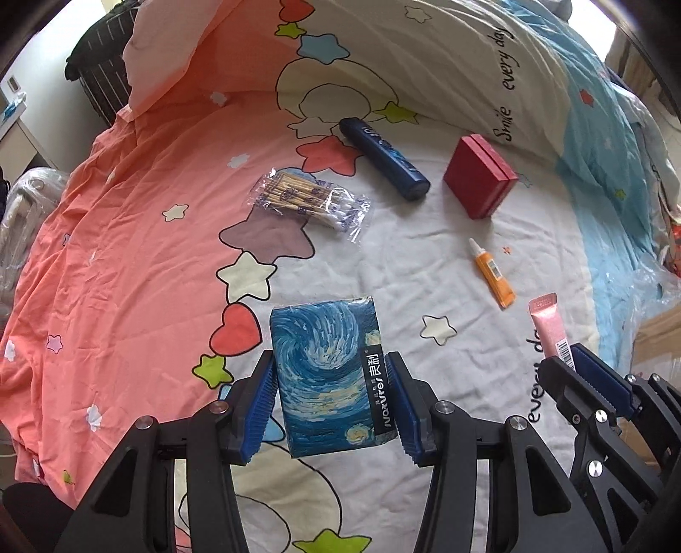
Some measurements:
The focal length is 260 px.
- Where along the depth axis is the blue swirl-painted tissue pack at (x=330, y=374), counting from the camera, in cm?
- 10.0 centimetres
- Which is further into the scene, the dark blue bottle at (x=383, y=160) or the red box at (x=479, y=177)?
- The dark blue bottle
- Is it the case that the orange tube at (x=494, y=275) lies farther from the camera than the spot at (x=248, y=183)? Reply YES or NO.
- NO
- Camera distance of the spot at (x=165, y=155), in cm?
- 28.7 centimetres
